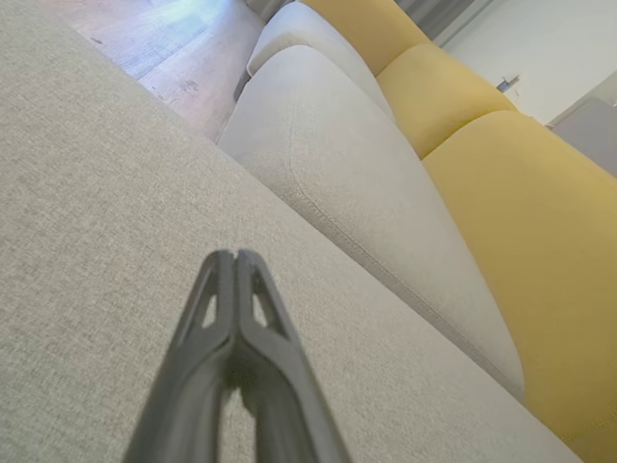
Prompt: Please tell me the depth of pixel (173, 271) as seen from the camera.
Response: 23.3 cm

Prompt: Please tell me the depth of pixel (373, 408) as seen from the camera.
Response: 29.0 cm

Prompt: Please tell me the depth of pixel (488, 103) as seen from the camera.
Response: 170.7 cm

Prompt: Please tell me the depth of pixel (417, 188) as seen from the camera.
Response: 104.4 cm

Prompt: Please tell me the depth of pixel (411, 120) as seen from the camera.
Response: 196.0 cm

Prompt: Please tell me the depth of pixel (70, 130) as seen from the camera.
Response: 24.6 cm

